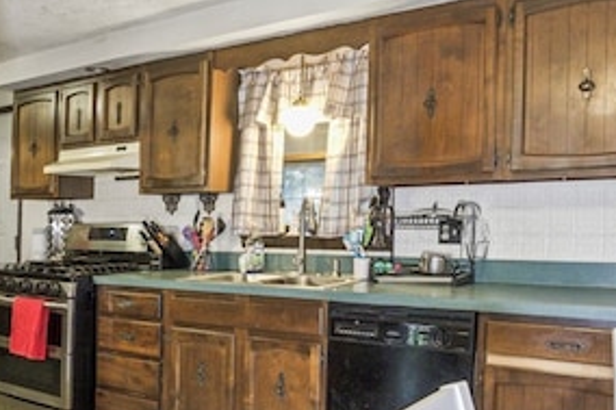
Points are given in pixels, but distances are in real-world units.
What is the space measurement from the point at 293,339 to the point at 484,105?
50.3 inches

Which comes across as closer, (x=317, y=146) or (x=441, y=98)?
(x=441, y=98)

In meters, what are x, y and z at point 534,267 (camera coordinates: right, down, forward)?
(1.00, 0.29, 2.86)

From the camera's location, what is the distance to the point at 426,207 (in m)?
3.12

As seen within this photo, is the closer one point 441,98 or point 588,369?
point 588,369

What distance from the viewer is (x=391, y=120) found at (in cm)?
292

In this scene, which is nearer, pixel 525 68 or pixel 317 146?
pixel 525 68

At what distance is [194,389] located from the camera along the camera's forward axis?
294 cm

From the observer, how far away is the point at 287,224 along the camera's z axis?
3.49 meters

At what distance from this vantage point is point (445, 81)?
280 centimetres

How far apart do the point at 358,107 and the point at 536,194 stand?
0.93 metres

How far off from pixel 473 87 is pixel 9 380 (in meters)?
2.92

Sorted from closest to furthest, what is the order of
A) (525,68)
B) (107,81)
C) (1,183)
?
(525,68) < (107,81) < (1,183)

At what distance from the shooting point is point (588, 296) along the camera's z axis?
2.43m

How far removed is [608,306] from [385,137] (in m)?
1.21

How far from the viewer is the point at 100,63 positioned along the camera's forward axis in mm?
3809

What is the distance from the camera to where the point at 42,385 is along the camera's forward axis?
3.29m

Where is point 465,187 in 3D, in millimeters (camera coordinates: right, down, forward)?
(734, -77, 3038)

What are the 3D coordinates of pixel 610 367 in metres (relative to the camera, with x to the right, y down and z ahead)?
(1.00, 0.55, 2.14)

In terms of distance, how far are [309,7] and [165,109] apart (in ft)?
3.69

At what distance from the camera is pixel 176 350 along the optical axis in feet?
9.87

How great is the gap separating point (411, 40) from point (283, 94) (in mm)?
807

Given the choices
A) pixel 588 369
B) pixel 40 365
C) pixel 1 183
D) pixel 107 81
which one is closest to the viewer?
pixel 588 369
